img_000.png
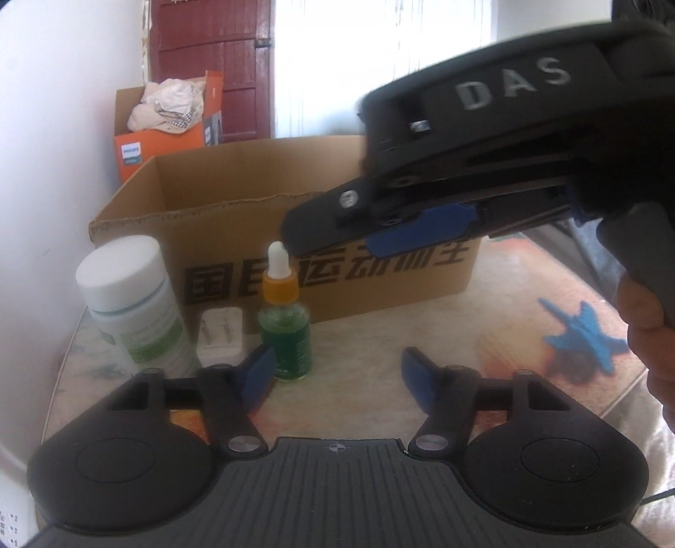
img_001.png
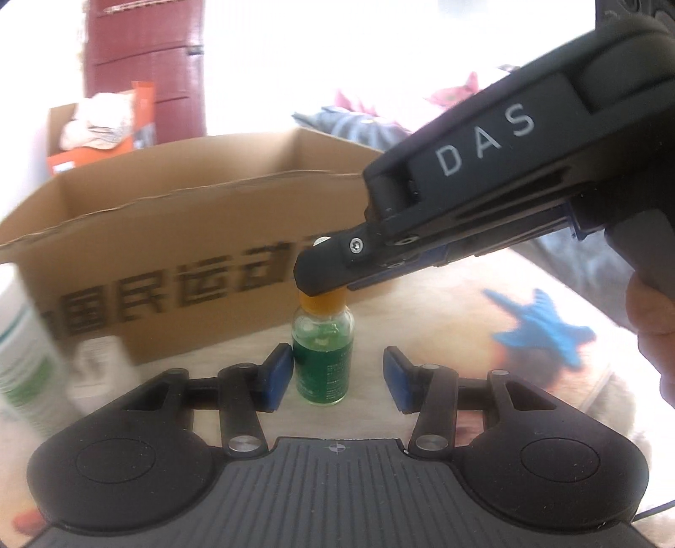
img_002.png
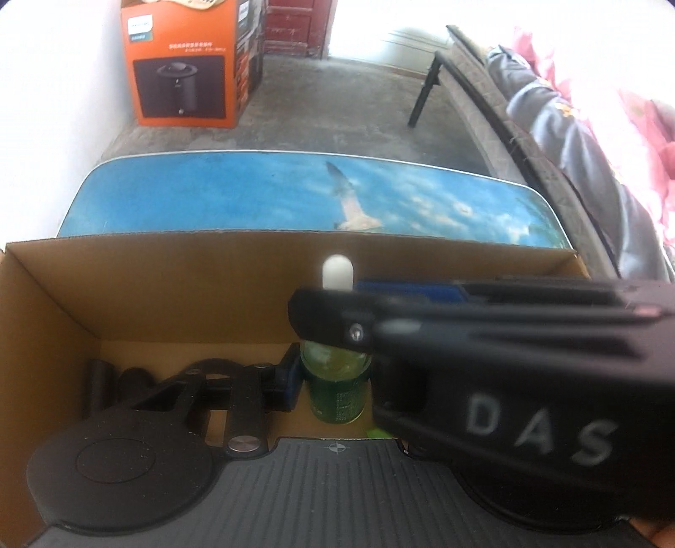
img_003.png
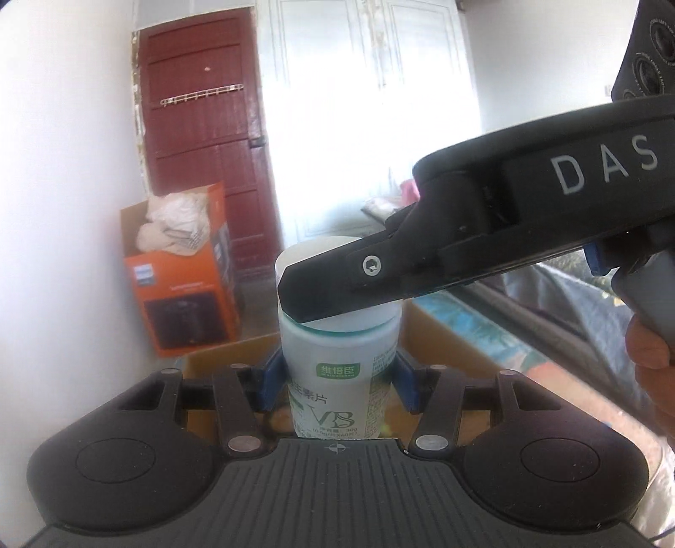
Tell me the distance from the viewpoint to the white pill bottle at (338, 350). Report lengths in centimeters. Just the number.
10.4
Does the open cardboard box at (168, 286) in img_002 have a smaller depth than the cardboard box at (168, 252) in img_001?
Yep
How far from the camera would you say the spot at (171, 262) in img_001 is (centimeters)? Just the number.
17.0
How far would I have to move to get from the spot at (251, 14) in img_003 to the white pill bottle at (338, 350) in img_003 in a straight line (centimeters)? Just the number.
230.9
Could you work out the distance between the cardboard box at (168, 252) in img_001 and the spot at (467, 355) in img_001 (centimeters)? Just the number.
21.3
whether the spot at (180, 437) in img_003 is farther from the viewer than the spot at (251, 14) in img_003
Nope
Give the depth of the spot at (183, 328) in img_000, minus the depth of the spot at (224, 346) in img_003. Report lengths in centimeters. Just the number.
-19.4
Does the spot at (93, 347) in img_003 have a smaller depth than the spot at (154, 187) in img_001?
Nope
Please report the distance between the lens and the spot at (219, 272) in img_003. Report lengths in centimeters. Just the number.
127.0
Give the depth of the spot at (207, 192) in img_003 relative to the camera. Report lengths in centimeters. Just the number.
117.4
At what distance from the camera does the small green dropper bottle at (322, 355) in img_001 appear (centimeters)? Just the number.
12.4
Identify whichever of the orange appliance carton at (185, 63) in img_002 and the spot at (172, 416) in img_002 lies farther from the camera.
orange appliance carton at (185, 63) in img_002
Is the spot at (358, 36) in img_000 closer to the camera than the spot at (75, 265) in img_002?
Nope
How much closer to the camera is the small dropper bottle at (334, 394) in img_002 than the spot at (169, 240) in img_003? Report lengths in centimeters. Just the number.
102.6
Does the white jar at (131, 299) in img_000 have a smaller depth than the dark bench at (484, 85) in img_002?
Yep
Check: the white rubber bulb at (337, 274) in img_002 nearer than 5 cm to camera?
Nope
